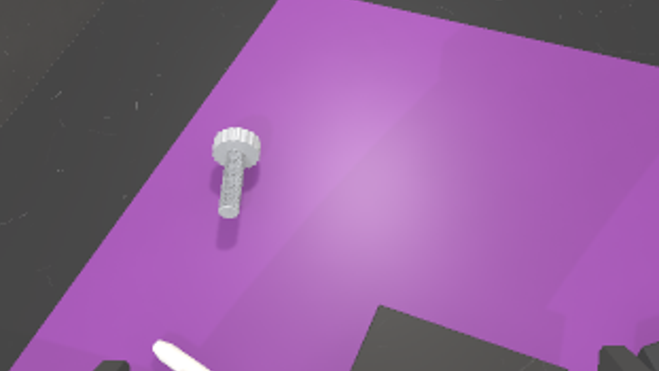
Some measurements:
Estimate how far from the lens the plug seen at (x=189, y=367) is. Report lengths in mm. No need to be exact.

about 378 millimeters

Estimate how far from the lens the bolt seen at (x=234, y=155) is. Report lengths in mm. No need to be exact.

about 448 millimeters

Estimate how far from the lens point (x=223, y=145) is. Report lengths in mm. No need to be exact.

about 448 millimeters

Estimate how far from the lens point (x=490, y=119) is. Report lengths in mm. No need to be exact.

about 479 millimeters

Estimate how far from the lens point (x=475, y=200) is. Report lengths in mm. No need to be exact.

about 440 millimeters

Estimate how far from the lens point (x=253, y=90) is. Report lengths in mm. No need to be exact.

about 510 millimeters

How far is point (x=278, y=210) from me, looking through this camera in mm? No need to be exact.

about 445 millimeters

